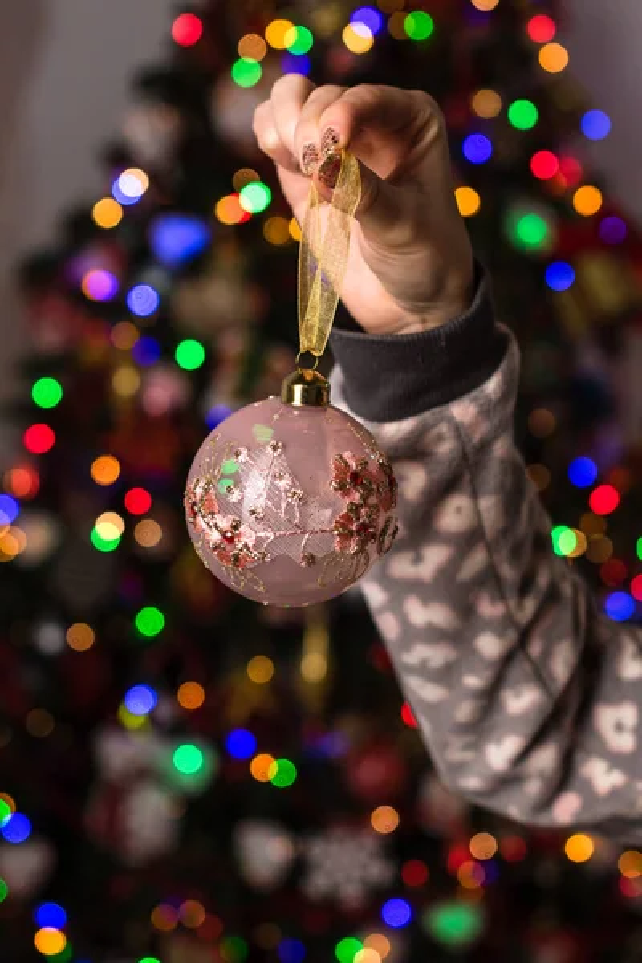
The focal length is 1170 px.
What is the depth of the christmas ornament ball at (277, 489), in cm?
60.3
